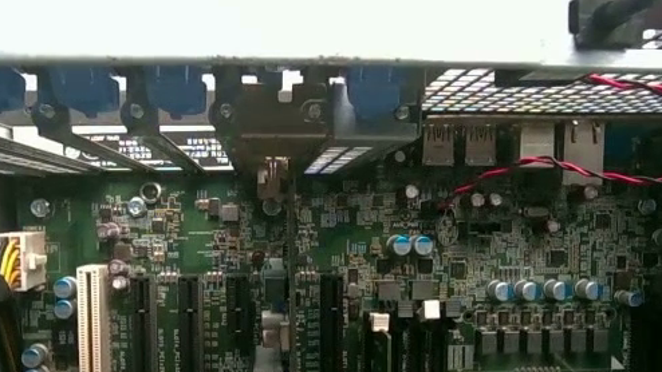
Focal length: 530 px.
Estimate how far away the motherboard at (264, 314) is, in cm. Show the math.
Real size ≈ 27.5 cm
Opposite edges: (21, 309), (631, 324)
Size in pixels = √((631 − 21)² + (324 − 309)²) = 610 px
Depth = focal length × real size / size in pixels = 530 × 27.5 / 610 = 23.9 cm
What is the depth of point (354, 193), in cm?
23.3
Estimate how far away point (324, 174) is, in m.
0.231
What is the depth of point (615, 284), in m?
0.239
